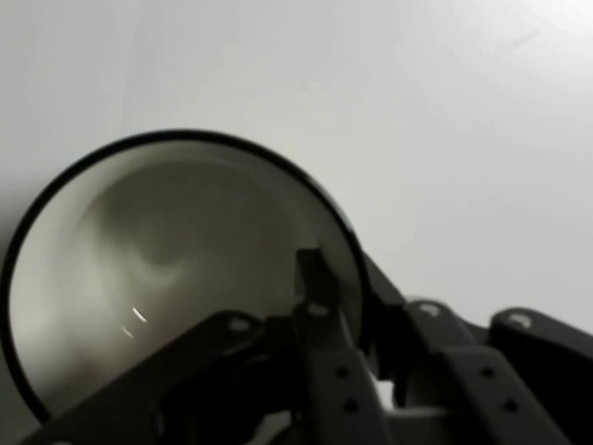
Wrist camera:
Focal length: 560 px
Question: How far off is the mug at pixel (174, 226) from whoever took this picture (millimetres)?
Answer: 206 millimetres

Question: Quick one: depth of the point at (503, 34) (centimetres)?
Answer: 22.3 centimetres

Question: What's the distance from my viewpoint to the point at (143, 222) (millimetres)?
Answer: 201 millimetres

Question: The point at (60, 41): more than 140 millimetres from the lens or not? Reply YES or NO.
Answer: YES

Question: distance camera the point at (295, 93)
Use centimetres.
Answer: 21.8 centimetres

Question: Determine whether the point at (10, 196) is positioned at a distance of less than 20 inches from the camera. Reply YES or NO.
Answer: YES

